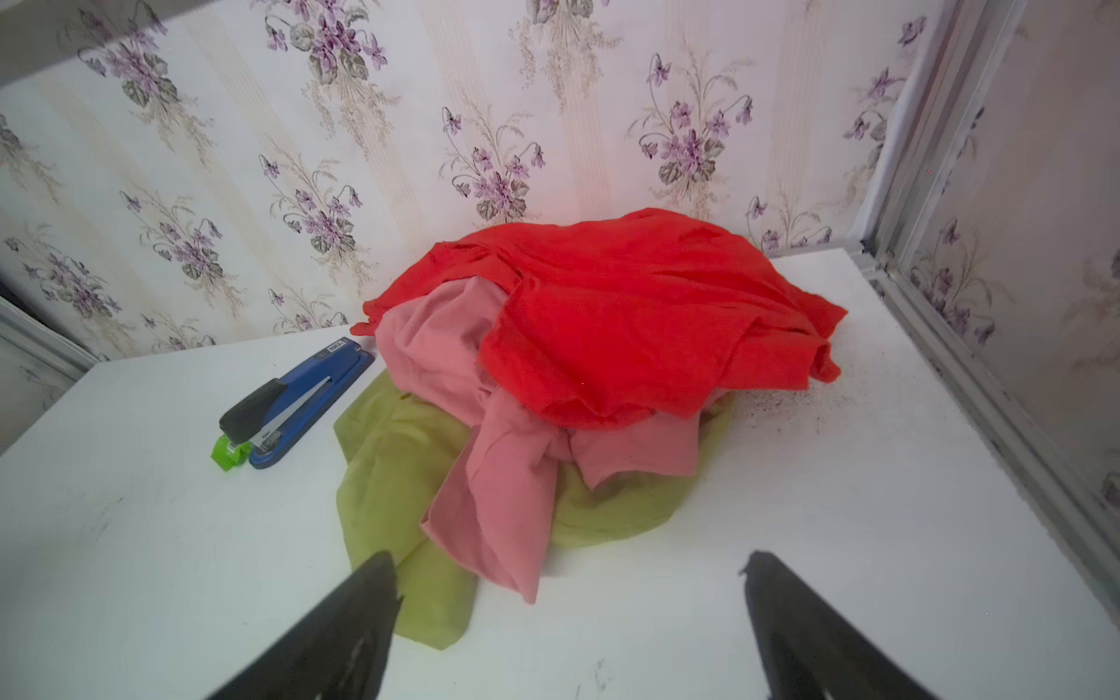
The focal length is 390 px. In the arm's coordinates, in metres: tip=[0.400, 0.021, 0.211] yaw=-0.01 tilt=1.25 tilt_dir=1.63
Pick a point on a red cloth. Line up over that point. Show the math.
Red cloth: pixel (651, 312)
Where the gripper would land: (638, 681)
Gap right in the image ≈ 0.047 m
Gap up in the image ≈ 0.202 m
Image right, in the arm's axes = (cos(yaw), sin(yaw)) = (cos(-0.01), sin(-0.01)) = (1.000, -0.010)
Image up, in the arm's axes = (-sin(yaw), cos(yaw)) = (0.010, 1.000)
Move = gap right × image right + gap up × image up = 0.047 × (1.000, -0.010) + 0.202 × (0.010, 1.000) = (0.049, 0.202) m
New position = tip + move = (0.400, 0.021) + (0.049, 0.202) = (0.449, 0.223) m
Distance to move = √(0.049² + 0.202²) = 0.208 m
Lined up to begin with (within 0.02 m)? 0.208 ≥ 0.02, so no
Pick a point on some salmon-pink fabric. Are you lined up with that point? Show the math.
Salmon-pink fabric: pixel (487, 518)
Where the gripper would land: (638, 681)
Gap right in the image ≈ -0.082 m
Gap up in the image ≈ 0.075 m
Image right, in the arm's axes = (cos(yaw), sin(yaw)) = (cos(-0.01), sin(-0.01)) = (1.000, -0.010)
Image up, in the arm's axes = (-sin(yaw), cos(yaw)) = (0.010, 1.000)
Move = gap right × image right + gap up × image up = -0.082 × (1.000, -0.010) + 0.075 × (0.010, 1.000) = (-0.081, 0.076) m
New position = tip + move = (0.400, 0.021) + (-0.081, 0.076) = (0.319, 0.097) m
Distance to move = √((-0.081)² + 0.076²) = 0.111 m
Lined up (within 0.02 m)? 0.111 ≥ 0.02, so no
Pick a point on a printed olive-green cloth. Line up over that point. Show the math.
Printed olive-green cloth: pixel (402, 441)
Where the gripper would land: (638, 681)
Gap right in the image ≈ -0.144 m
Gap up in the image ≈ 0.124 m
Image right, in the arm's axes = (cos(yaw), sin(yaw)) = (cos(-0.01), sin(-0.01)) = (1.000, -0.010)
Image up, in the arm's axes = (-sin(yaw), cos(yaw)) = (0.010, 1.000)
Move = gap right × image right + gap up × image up = -0.144 × (1.000, -0.010) + 0.124 × (0.010, 1.000) = (-0.143, 0.125) m
New position = tip + move = (0.400, 0.021) + (-0.143, 0.125) = (0.257, 0.146) m
Distance to move = √((-0.143)² + 0.125²) = 0.190 m
Lined up to begin with (within 0.02 m)? 0.190 ≥ 0.02, so no
